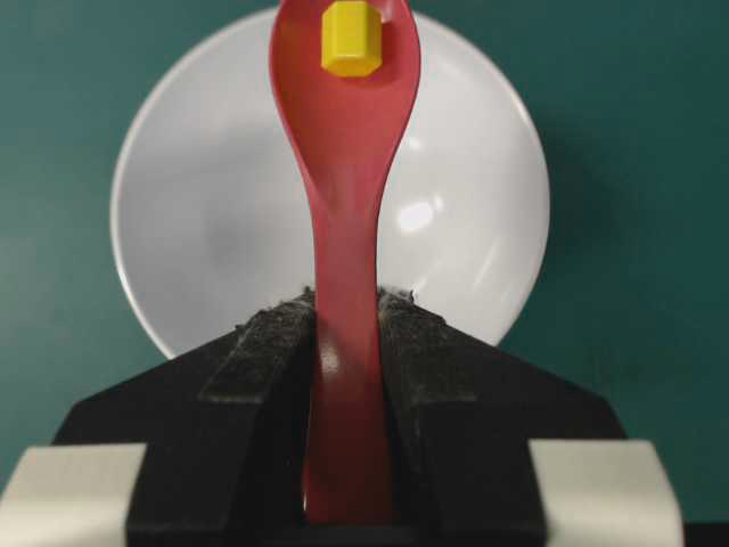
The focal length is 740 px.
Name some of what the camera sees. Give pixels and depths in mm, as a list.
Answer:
- block (350,38): 160 mm
- bowl (204,228): 297 mm
- handle (345,443): 145 mm

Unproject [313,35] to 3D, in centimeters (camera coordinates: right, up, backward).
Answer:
(-1.0, 5.6, -16.8)

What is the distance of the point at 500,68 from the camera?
0.336 m

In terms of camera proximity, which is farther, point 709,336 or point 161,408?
point 709,336

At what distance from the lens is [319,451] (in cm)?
14.4

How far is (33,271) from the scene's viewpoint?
12.91 inches

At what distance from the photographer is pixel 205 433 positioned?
3.43 inches

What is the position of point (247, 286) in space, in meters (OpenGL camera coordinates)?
(-0.046, -0.001, -0.302)

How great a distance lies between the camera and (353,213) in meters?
0.160

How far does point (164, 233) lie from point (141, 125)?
41 millimetres

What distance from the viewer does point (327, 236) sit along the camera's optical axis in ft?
0.520

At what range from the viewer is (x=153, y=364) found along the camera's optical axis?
0.315 metres

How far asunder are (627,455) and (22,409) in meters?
0.292

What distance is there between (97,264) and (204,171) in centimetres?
7.3

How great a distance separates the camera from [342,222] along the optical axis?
159 mm

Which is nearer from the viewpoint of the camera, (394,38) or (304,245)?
(394,38)

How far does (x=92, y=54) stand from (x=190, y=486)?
319 millimetres

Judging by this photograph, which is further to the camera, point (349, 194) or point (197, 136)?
point (197, 136)
